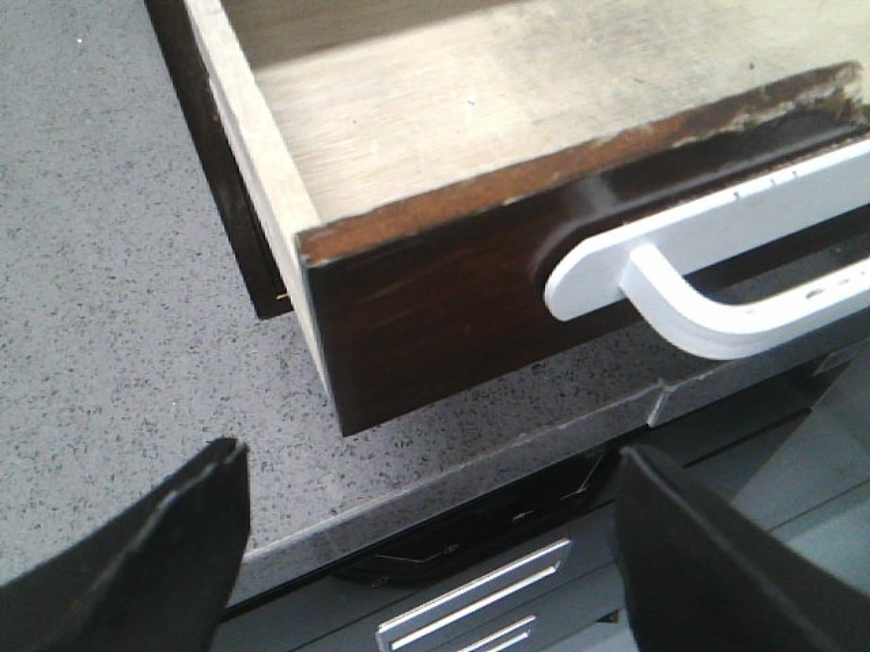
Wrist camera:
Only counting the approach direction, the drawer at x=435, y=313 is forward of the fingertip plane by 4.8 cm.
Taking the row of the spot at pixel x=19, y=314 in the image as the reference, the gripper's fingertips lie below it.
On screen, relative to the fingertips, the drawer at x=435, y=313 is higher.
